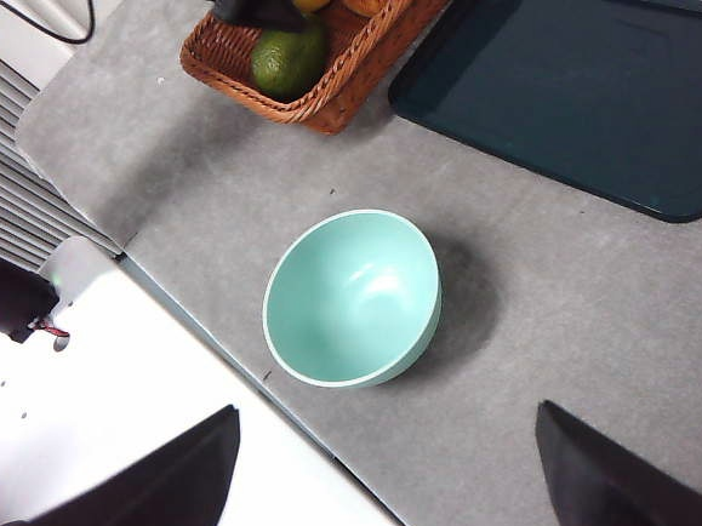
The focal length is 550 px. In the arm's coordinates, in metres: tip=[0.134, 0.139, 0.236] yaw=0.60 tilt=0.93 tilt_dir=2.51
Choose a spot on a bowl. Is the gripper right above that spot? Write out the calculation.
Bowl: at (352, 297)
Spot straight below the gripper: (546, 516)
Offset right in the image ≈ -0.118 m
Offset up in the image ≈ 0.148 m
Image right, in the arm's axes = (cos(yaw), sin(yaw)) = (cos(0.60), sin(0.60)) = (0.825, 0.565)
Image up, in the arm's axes = (-sin(yaw), cos(yaw)) = (-0.565, 0.825)
Move = offset right * image right + offset up * image up = -0.118 * (0.825, 0.565) + 0.148 * (-0.565, 0.825) = (-0.181, 0.055) m
New position = tip + move = (0.134, 0.139) + (-0.181, 0.055) = (-0.047, 0.194) m
Distance to move = sqrt((-0.181)^2 + 0.055^2) = 0.189 m
Lined up (within 0.02 m)? 0.189 >= 0.02, so no
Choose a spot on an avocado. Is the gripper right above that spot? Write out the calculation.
Avocado: at (287, 57)
Spot straight below the gripper: (546, 516)
Offset right in the image ≈ -0.165 m
Offset up in the image ≈ 0.366 m
Image right, in the arm's axes = (cos(yaw), sin(yaw)) = (cos(0.60), sin(0.60)) = (0.825, 0.565)
Image up, in the arm's axes = (-sin(yaw), cos(yaw)) = (-0.565, 0.825)
Move = offset right * image right + offset up * image up = -0.165 * (0.825, 0.565) + 0.366 * (-0.565, 0.825) = (-0.343, 0.209) m
New position = tip + move = (0.134, 0.139) + (-0.343, 0.209) = (-0.209, 0.348) m
Distance to move = sqrt((-0.343)^2 + 0.209^2) = 0.402 m
Lined up (within 0.02 m)? 0.402 >= 0.02, so no
